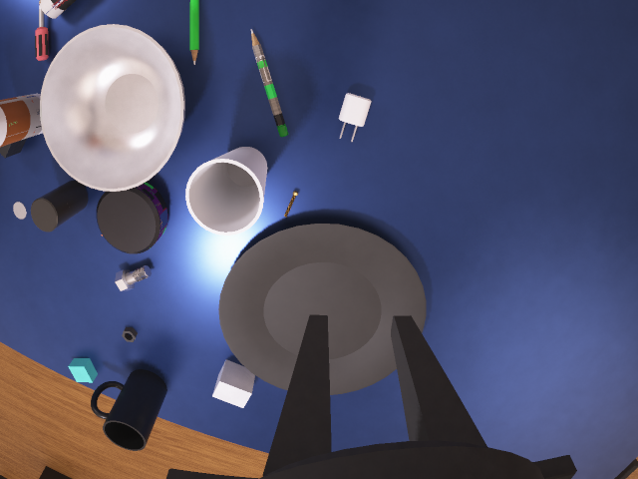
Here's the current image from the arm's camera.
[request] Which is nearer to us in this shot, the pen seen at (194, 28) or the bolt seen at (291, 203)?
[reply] The pen.
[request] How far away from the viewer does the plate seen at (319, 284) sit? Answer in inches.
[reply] 19 inches.
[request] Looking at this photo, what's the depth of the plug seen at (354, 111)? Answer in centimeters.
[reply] 39 centimeters.
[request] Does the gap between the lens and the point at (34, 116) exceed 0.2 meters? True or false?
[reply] True.
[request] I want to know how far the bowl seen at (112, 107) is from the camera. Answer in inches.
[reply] 16 inches.
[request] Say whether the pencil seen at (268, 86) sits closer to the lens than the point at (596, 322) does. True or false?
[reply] True.
